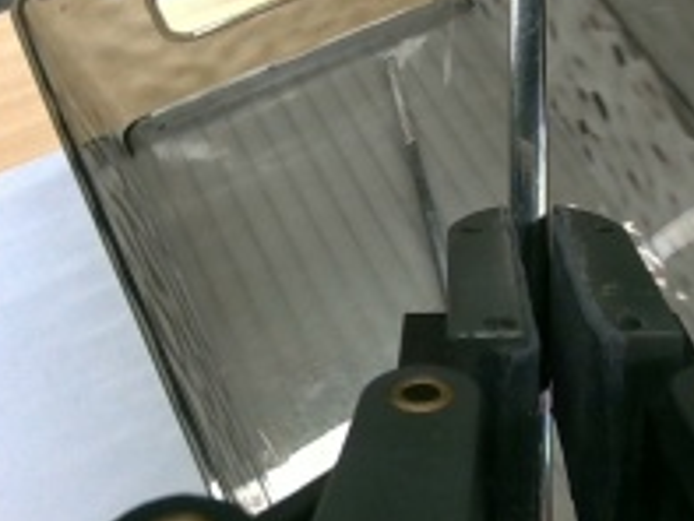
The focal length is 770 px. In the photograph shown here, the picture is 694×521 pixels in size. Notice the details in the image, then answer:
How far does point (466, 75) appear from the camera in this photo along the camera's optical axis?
29.4 cm

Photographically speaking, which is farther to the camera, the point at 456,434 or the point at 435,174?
the point at 435,174

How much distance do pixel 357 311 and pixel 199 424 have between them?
0.294ft

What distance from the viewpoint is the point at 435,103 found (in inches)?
11.46

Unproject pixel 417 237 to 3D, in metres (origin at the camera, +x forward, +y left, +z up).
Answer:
(0.270, -0.026, 0.008)

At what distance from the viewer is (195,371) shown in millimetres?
212

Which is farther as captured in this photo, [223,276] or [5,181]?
[5,181]

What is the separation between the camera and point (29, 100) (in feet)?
1.112

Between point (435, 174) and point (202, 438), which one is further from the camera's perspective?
point (435, 174)

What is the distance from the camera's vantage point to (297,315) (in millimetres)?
265

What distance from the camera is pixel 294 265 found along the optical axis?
0.891 feet

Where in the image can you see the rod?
[530,22]

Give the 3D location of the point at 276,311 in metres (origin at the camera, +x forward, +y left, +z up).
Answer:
(0.266, 0.022, -0.017)

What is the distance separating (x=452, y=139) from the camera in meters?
0.284

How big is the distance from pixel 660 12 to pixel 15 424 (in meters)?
0.262

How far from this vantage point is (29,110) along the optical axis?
1.103 feet

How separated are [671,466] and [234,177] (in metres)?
0.237

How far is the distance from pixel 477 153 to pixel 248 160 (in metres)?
0.085
